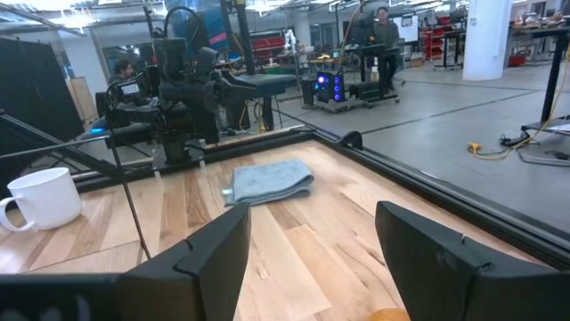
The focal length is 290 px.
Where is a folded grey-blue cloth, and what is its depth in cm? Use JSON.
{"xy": [266, 181], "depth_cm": 55.4}
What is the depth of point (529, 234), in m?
0.333
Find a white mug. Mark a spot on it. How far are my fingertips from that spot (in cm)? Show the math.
Where the fingertips would meet: pixel (314, 210), depth ~ 10.9 cm
White mug: pixel (40, 201), depth ~ 48.4 cm
Forward = object depth - fingertip depth = 48.4 - 10.9 = 37.5 cm
Right of the fingertips ~ -42.6 cm
Down from the fingertips ~ 4.9 cm
Distance = sqrt(forward**2 + right**2 + down**2) = sqrt(37.5**2 + (-42.6)**2 + 4.9**2) = 57.0 cm
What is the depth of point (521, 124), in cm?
312.5
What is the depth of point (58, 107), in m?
3.498
